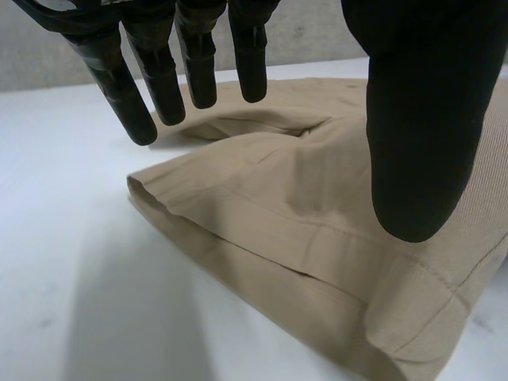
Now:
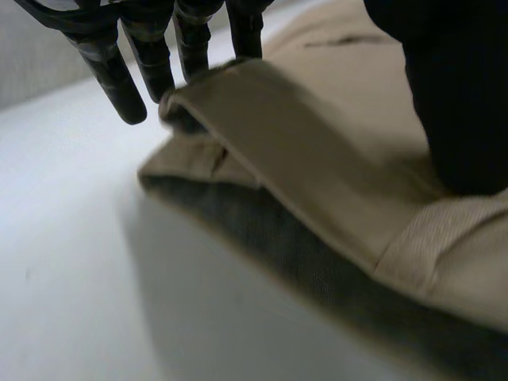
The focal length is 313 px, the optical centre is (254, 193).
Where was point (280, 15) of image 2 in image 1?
[351, 64]
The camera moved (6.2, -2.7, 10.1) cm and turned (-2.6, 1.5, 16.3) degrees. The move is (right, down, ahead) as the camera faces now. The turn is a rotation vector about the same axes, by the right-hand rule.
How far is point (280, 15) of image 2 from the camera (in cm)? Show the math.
In image 1: (351, 64)
Lens distortion: small
Corrected for the turn = (351, 64) rotated by (2.6, -1.5, -16.3) degrees = (302, 27)
Disparity in x = 302 − 280 = 22 px
Pixels from centre = 302 − 254 = 48 px
Depth = (focal length × move right − pixels from centre × move ahead) ÷ disparity = (313 × 6.2 − 48 × 10.1) ÷ 22 = (1940.6 − 484.8) ÷ 22 = 1455.8 ÷ 22 = 66.2 cm
